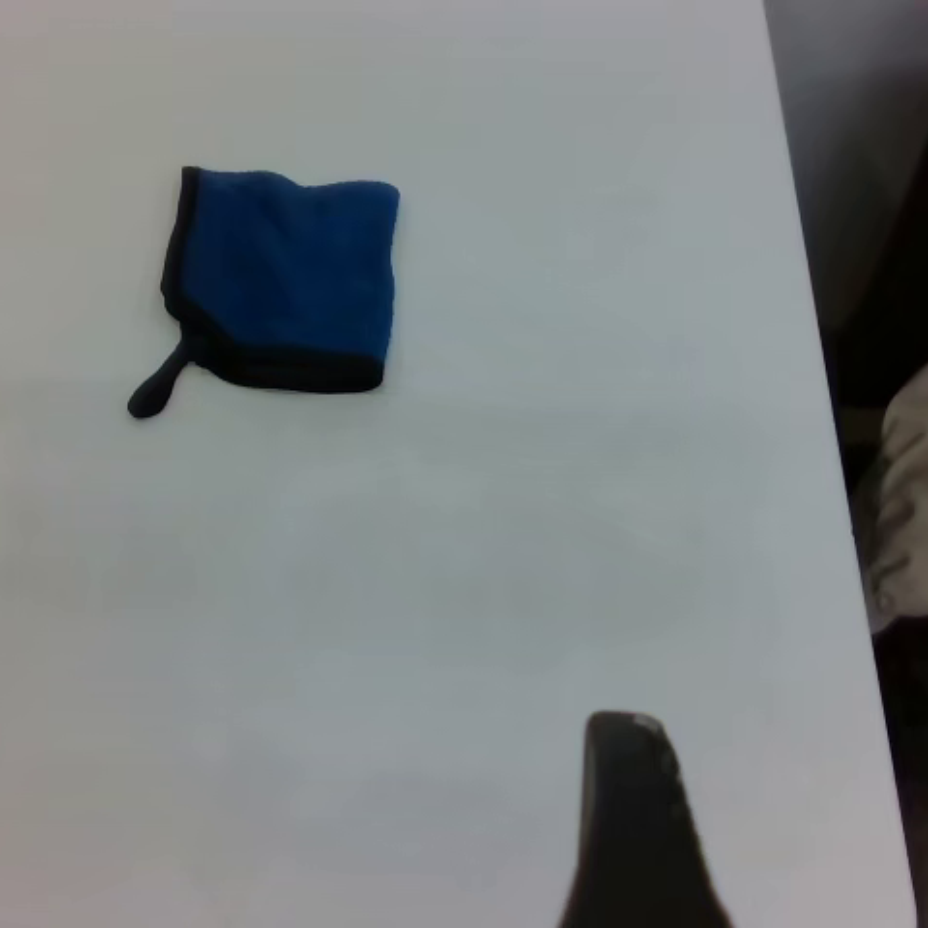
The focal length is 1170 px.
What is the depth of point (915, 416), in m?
0.741
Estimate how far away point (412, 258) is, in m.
0.577
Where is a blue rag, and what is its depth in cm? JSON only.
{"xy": [279, 275], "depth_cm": 55.7}
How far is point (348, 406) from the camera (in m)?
0.537
